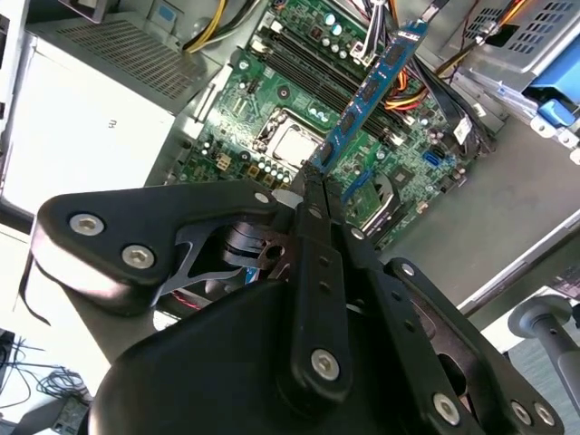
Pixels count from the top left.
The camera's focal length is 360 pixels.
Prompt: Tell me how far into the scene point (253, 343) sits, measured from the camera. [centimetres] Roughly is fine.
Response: approx. 7 centimetres

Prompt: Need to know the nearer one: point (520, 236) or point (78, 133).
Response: point (78, 133)

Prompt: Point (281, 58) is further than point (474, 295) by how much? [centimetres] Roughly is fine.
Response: approx. 5 centimetres

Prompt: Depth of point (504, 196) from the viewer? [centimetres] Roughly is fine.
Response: approx. 31 centimetres

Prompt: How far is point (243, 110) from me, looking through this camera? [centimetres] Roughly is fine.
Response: approx. 34 centimetres

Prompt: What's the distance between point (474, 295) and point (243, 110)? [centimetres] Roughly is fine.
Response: approx. 25 centimetres

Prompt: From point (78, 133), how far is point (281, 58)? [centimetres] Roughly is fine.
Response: approx. 18 centimetres

